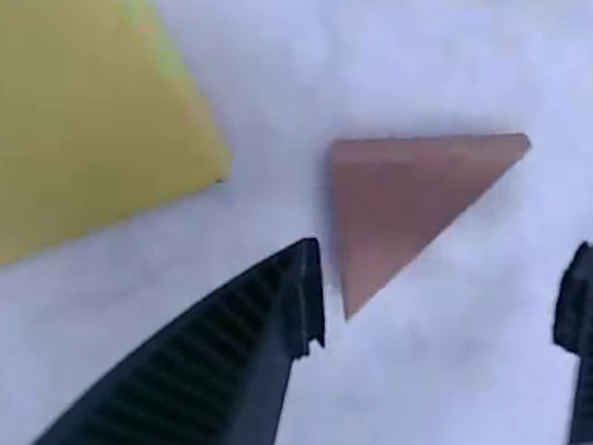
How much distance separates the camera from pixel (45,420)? That's 17.3 cm.
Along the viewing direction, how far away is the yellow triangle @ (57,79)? 12.9 cm from the camera.
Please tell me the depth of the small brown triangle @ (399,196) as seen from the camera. Roughly 12.6 cm.
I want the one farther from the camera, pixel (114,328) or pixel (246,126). Pixel (114,328).
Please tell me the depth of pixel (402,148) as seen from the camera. Approximately 12.3 cm.
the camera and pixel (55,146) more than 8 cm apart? yes
